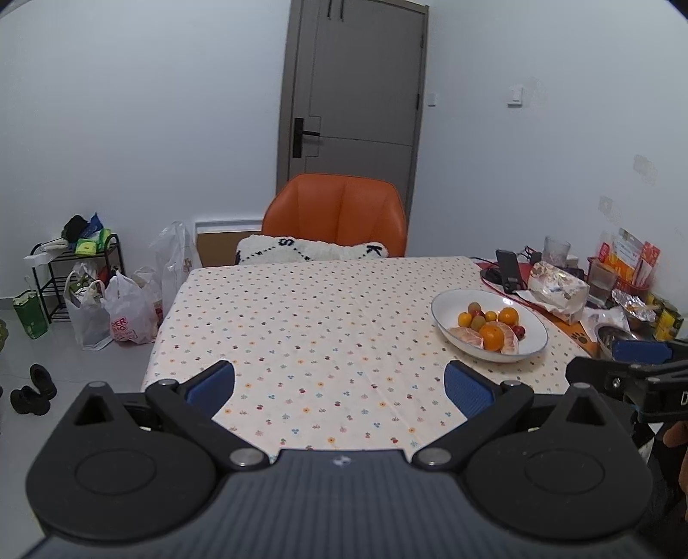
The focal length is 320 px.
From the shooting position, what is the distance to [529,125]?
1.025 metres

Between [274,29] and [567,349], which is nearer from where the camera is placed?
[567,349]

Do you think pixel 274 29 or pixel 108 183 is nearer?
pixel 274 29

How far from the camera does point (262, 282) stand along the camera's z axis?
2.038 ft

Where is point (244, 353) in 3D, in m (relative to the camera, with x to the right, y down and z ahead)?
(-0.132, 0.091, 0.418)

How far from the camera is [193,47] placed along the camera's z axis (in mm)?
1271

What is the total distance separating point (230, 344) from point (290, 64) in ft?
5.580

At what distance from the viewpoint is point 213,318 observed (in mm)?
489

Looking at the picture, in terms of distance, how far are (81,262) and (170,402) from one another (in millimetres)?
1975

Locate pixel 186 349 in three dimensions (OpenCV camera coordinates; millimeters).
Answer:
(-218, 89, 410)

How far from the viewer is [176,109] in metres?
1.412

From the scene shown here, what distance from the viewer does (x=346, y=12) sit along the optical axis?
1.384 meters

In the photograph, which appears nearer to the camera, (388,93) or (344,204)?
(344,204)

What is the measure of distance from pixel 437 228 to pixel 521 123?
83.3 centimetres

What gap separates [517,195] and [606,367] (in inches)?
50.44

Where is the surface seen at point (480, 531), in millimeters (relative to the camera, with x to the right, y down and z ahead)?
(23, 40, 37)

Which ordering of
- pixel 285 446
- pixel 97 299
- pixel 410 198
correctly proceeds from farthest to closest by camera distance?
pixel 410 198, pixel 97 299, pixel 285 446

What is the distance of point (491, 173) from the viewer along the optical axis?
130.9 centimetres

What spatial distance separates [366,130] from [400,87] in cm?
38.0

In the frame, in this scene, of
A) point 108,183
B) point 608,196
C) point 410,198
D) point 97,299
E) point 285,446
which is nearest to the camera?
point 285,446

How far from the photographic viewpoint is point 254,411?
0.328m

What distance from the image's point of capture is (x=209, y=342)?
16.91 inches

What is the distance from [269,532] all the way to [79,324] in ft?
6.167
